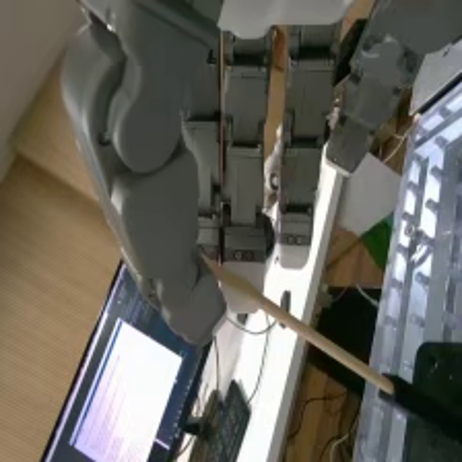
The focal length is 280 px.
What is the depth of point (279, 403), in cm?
48.6
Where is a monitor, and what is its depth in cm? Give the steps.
Location: (133, 394)
Edges: (81, 361), (190, 405)
Size in pixels = √((190 − 81)² + (405 − 361)²) = 118 px
Actual size ≈ 32.4 cm
Distance from the camera = focal length × actual size / size in pixels = 280 × 32.4 / 118 = 76.9 cm
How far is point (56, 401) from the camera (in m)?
2.196
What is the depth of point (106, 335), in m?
0.809
